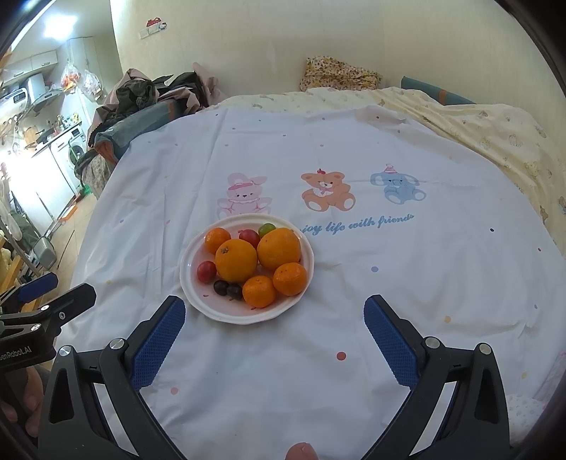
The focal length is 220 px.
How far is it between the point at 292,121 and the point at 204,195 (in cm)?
47.8

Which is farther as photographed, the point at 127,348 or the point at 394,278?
the point at 394,278

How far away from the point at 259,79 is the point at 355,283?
1.553m

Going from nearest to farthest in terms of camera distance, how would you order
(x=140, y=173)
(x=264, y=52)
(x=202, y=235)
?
(x=202, y=235) → (x=140, y=173) → (x=264, y=52)

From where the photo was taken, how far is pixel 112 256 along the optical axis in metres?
0.330

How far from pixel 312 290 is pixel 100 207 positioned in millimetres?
505

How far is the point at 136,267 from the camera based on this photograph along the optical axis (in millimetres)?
316

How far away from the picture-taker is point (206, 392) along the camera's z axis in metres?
0.190

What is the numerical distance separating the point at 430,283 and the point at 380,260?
0.281 ft

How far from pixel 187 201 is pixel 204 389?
14.26 inches

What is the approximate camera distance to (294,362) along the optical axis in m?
0.216

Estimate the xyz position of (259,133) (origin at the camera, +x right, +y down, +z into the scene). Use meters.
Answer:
(-0.048, -0.319, 0.634)

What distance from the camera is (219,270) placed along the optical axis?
292mm

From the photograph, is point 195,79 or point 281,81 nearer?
point 195,79

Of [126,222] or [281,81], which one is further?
[281,81]

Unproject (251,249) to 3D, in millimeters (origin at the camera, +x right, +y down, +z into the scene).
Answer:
(-32, 20, 299)

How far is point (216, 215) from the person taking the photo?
0.406m

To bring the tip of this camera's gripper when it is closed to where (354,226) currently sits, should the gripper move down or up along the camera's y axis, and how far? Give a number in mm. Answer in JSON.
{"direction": "up", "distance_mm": 52}

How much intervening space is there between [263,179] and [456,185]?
475 millimetres

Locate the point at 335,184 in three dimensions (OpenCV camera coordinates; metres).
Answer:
(0.126, -0.106, 0.432)

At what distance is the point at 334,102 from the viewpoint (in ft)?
2.894

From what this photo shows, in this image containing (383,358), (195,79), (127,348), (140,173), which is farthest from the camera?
(195,79)

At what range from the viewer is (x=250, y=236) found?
13.50 inches

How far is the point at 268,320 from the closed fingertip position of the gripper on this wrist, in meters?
0.132

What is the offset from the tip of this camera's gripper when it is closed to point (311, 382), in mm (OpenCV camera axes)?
(39, 121, 64)

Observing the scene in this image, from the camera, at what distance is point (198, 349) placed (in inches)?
9.14

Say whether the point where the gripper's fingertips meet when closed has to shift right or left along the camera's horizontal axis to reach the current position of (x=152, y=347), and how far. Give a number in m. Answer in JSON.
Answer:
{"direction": "left", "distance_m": 0.052}
